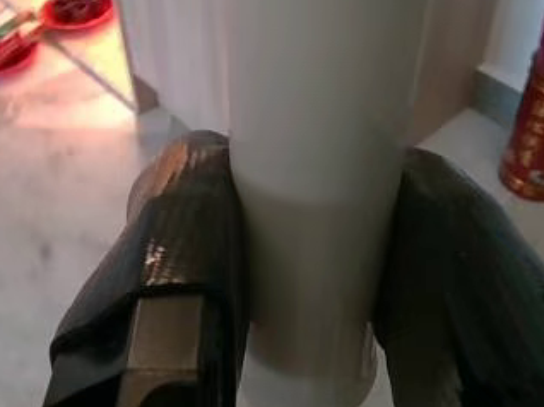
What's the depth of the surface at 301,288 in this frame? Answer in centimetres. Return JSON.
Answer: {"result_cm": 8.5}
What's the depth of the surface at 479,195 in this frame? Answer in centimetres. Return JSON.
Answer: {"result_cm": 8.0}
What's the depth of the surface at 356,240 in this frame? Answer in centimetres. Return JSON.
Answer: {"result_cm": 8.3}
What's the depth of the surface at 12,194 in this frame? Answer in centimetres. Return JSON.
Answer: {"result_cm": 114.2}
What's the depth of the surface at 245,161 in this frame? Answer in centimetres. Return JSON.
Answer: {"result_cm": 7.8}
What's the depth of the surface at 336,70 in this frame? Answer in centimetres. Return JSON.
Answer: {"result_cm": 6.8}
